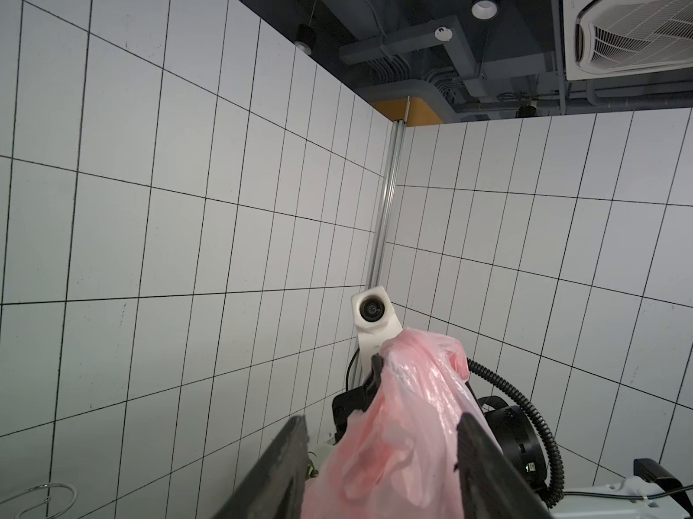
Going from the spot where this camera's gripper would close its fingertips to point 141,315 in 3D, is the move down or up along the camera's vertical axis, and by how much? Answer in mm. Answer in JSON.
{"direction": "down", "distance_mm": 33}

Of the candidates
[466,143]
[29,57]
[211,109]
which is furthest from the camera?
[466,143]

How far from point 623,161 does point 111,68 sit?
0.85 m

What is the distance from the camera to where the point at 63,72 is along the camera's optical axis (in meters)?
0.37

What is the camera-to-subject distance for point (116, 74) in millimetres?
409

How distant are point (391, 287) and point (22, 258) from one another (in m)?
0.71

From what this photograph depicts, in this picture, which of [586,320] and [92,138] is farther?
[586,320]

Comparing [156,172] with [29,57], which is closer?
[29,57]

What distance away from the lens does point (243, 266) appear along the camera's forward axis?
597 millimetres

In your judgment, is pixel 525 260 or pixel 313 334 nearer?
pixel 525 260

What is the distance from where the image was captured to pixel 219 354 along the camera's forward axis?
59.6cm

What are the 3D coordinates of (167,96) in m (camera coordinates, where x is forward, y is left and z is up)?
(0.453, 0.262, 0.226)

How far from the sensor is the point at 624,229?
524 mm

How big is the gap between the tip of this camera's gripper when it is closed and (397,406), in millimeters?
41

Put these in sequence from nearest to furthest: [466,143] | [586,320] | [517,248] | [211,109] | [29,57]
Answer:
1. [29,57]
2. [211,109]
3. [586,320]
4. [517,248]
5. [466,143]

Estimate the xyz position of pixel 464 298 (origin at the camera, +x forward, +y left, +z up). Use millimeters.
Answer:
(723, -303, -94)

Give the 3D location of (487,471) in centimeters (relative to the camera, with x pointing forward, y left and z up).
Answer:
(6.5, -3.3, -4.7)

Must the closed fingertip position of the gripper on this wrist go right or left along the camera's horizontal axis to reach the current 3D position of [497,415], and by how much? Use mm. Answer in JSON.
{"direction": "right", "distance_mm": 124}

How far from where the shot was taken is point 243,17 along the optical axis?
50.8 centimetres

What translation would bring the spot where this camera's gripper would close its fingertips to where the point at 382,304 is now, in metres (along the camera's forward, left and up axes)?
(0.150, -0.024, 0.015)

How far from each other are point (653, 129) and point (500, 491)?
2.442ft

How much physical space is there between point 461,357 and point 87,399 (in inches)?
21.42

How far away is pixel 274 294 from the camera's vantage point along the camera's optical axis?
26.20 inches

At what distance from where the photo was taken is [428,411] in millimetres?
136

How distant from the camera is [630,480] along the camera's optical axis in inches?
10.25

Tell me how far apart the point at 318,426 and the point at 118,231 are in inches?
27.59

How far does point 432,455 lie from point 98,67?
1.768 feet
